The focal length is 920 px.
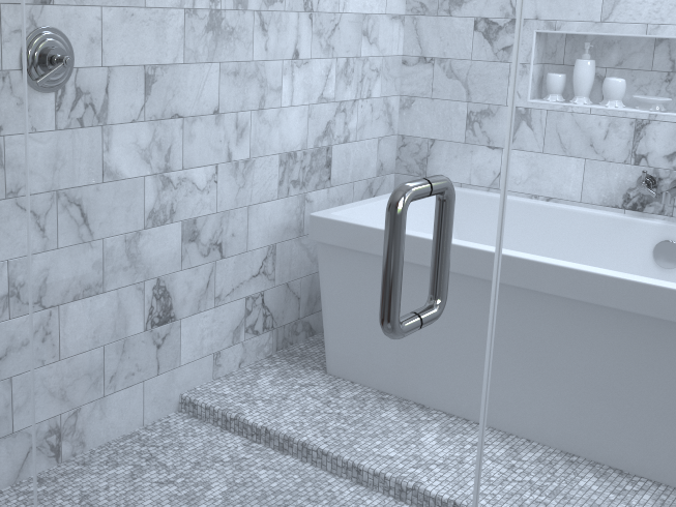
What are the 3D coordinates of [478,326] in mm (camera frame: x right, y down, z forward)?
(601, 311, 4013)

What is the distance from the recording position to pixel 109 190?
3.97 meters

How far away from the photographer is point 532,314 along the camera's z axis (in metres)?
3.99

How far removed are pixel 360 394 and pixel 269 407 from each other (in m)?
0.41

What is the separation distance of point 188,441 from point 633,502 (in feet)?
5.67

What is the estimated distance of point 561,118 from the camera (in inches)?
192

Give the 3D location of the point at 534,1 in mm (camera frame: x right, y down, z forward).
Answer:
(1065, -1370, 5021)

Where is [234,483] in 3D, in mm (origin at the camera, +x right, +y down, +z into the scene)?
(-389, 861, 3455)

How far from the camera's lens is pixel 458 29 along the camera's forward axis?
5110 millimetres

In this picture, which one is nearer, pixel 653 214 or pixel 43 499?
pixel 43 499

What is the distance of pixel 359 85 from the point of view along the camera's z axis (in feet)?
16.2

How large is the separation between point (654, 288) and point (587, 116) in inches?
49.2

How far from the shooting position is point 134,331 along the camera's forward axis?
152 inches

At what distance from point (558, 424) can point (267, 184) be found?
1.71 m

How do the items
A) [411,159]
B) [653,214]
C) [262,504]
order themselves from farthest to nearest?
[411,159] > [653,214] > [262,504]

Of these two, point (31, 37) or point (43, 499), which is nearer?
point (43, 499)

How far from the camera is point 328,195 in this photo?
4.69 metres

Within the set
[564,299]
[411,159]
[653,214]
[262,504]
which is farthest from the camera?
[411,159]

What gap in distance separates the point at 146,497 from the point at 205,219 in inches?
51.5

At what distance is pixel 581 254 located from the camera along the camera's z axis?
4663 mm

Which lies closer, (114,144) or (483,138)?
(114,144)

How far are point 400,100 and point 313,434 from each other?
2.18m

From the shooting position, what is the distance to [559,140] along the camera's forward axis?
15.9ft
